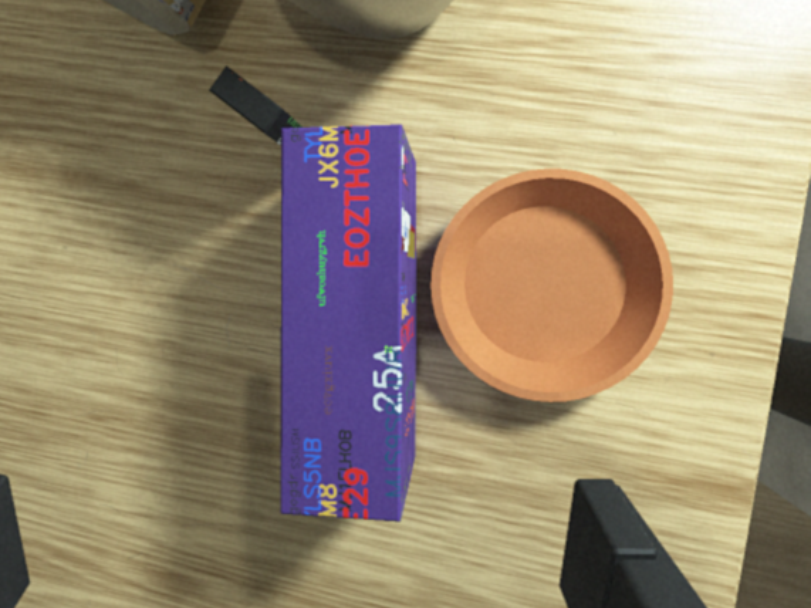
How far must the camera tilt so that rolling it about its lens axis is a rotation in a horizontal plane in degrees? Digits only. 6
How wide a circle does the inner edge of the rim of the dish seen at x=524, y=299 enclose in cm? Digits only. 7.9
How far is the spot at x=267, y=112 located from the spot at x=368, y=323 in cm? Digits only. 7.4
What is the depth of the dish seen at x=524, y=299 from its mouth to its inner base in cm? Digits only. 1.3
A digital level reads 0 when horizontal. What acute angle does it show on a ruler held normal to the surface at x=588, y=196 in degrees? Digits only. 34
